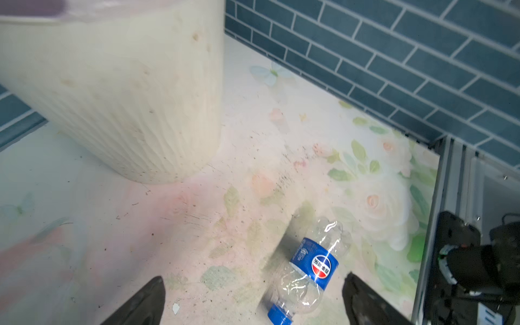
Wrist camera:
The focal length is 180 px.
Q: Is the blue Pepsi-globe label near <317, 263> to your left, gripper-wise?
A: no
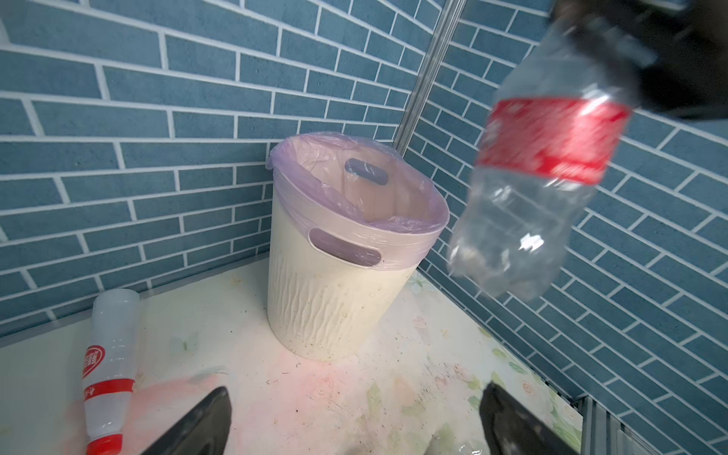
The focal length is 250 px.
Q: Is the bin near <334, 308> to your left, gripper-wise?
A: yes
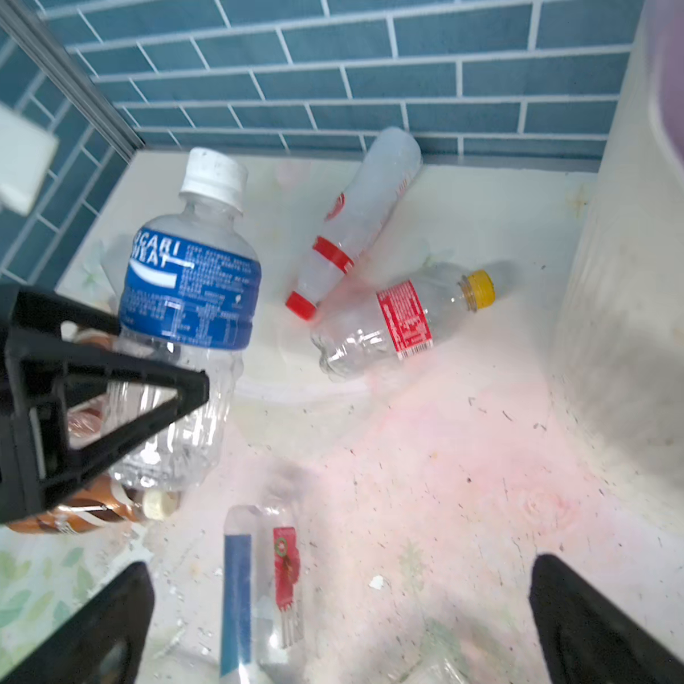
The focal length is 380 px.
Q: Is the white cap near <214, 180> to your left, gripper-wise?
A: yes
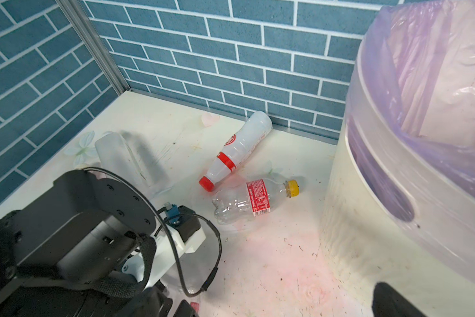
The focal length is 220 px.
Q: Is the yellow cap near <294, 188> to your left, gripper-wise?
A: no
